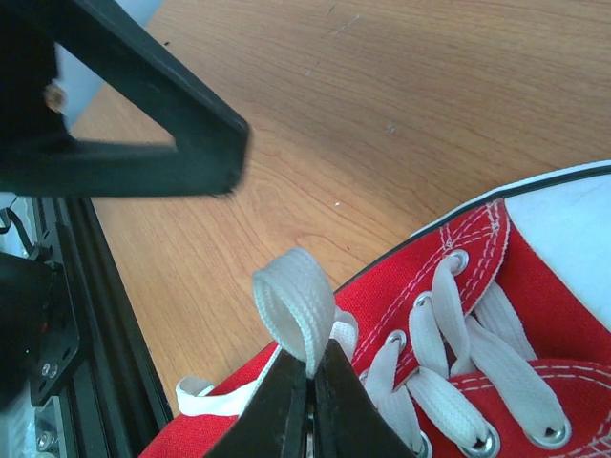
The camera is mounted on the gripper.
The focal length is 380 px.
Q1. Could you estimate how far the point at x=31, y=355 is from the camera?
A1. 0.325m

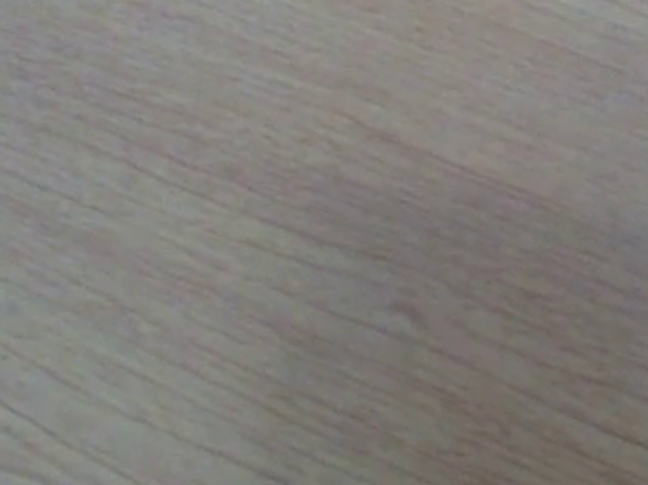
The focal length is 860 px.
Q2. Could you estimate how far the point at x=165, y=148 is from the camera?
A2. 0.173m

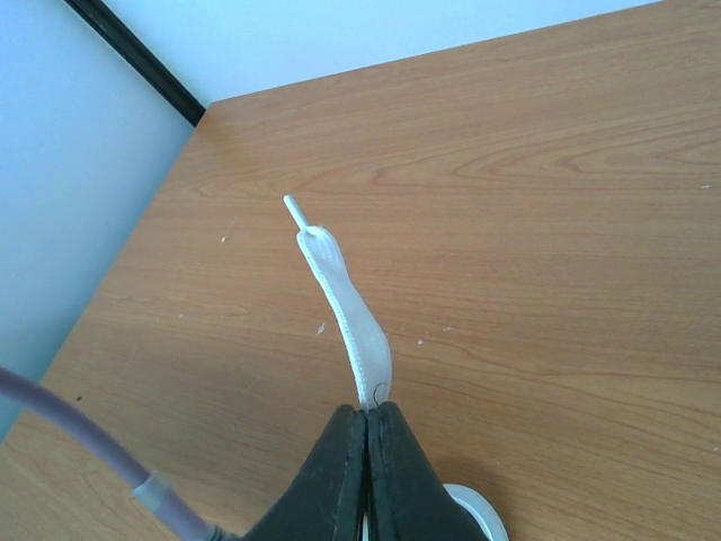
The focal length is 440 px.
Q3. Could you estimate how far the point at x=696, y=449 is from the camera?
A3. 0.246m

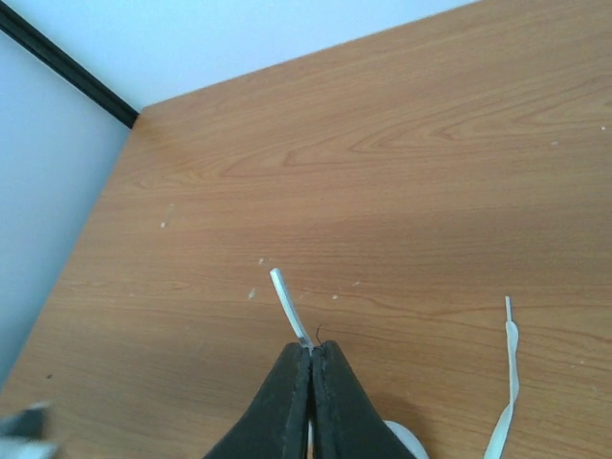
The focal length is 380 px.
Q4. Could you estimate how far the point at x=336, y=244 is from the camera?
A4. 0.387m

